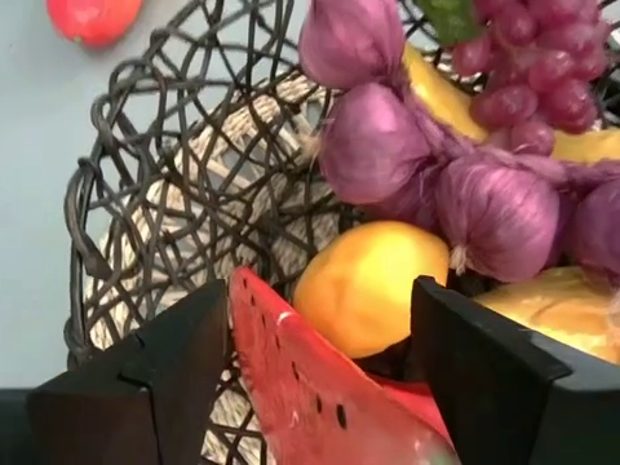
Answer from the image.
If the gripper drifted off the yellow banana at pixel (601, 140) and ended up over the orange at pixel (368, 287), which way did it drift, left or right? left
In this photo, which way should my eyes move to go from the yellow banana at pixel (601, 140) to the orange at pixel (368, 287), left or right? left
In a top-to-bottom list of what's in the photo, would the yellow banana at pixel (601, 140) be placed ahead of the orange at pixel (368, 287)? yes
